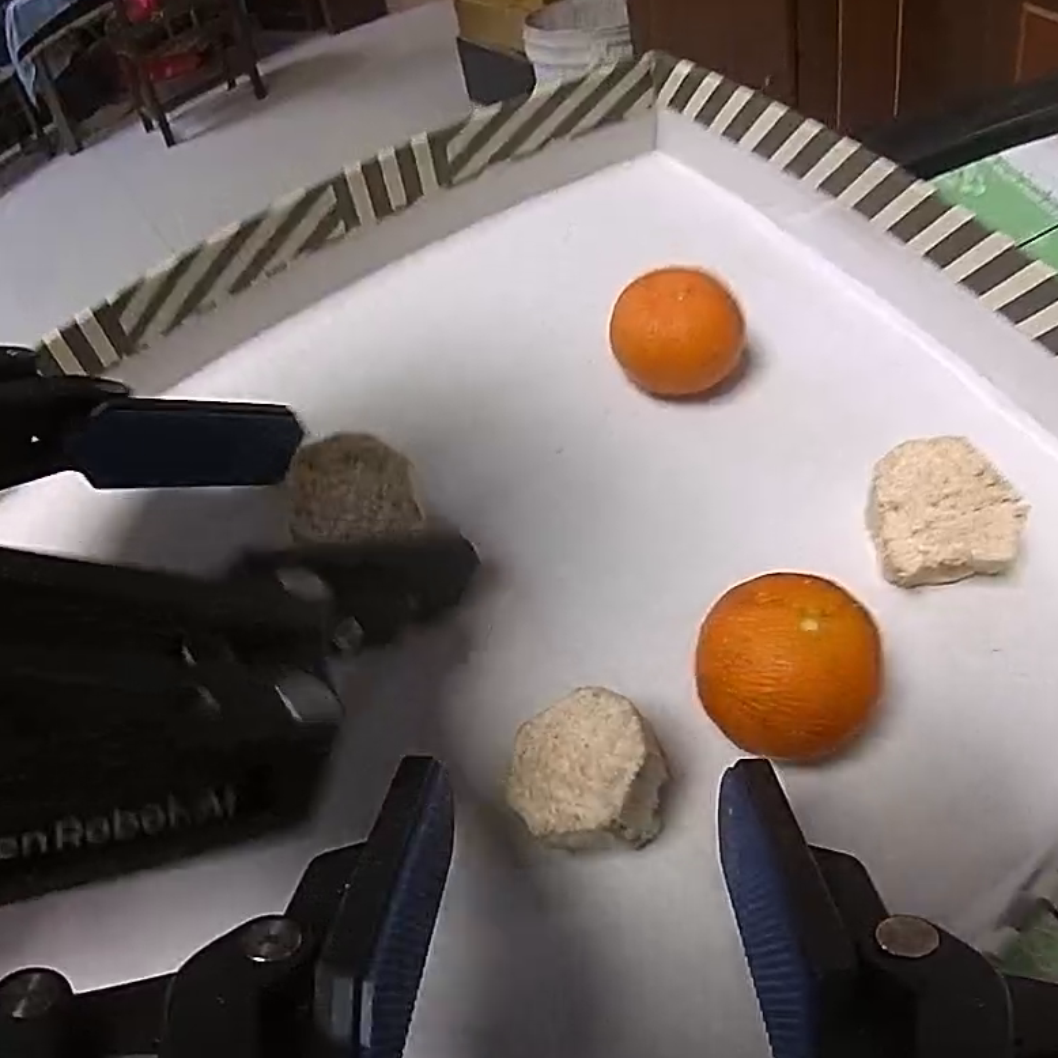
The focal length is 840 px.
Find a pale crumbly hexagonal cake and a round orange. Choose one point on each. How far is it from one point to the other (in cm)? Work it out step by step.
Pale crumbly hexagonal cake: at (589, 769), depth: about 12.8 cm
Round orange: at (786, 667), depth: about 12.8 cm
Offset across the image: about 3.5 cm
Depth offset = 12.8 - 12.8 = 0.0 cm
Distance = sqrt(offset across the image^2 + depth offset^2) = sqrt(3.5^2 + 0.0^2) = 3.5 cm
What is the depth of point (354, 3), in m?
2.932
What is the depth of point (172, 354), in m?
0.202
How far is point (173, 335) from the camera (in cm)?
19.9
